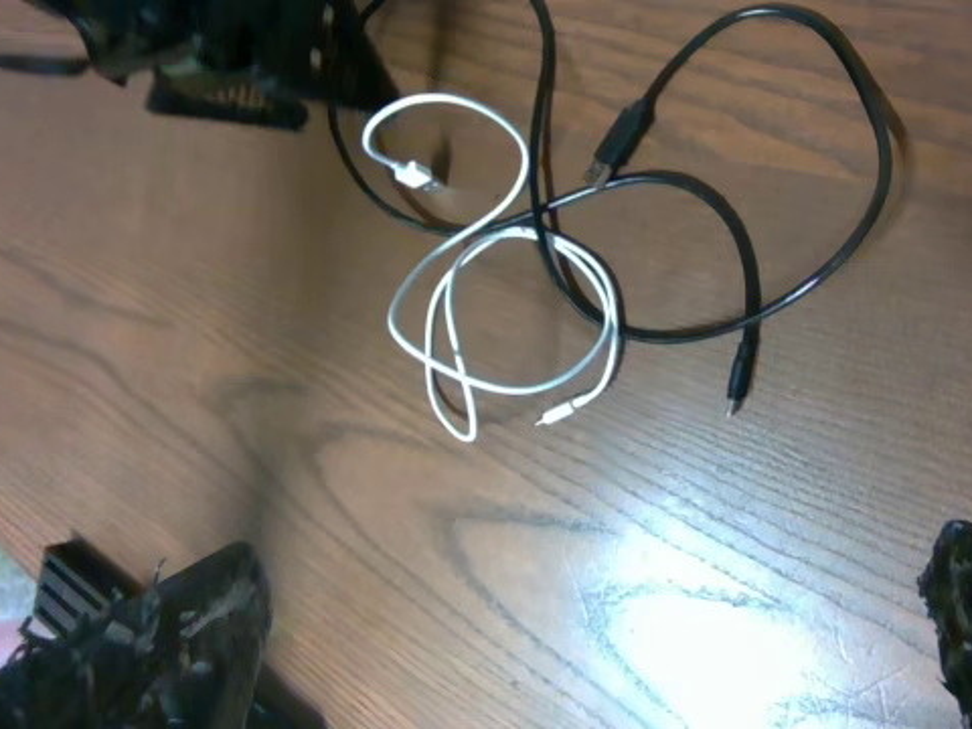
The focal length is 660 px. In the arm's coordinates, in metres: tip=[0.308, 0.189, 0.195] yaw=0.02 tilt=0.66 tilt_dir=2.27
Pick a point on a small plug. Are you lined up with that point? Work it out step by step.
Small plug: pixel (632, 122)
Going straight down, the gripper lands at: (795, 475)
Error right in the image ≈ -0.067 m
Error up in the image ≈ 0.160 m
Image right, in the arm's axes = (cos(yaw), sin(yaw)) = (cos(0.02), sin(0.02)) = (1.000, 0.020)
Image up, in the arm's axes = (-sin(yaw), cos(yaw)) = (-0.020, 1.000)
Move = error right × image right + error up × image up = -0.067 × (1.000, 0.020) + 0.160 × (-0.020, 1.000) = (-0.070, 0.159) m
Target = tip + move = (0.308, 0.189) + (-0.070, 0.159) = (0.238, 0.348) m
Distance to move = √((-0.070)² + 0.159²) = 0.174 m
Lined up (within 0.02 m)? 0.174 ≥ 0.02, so no
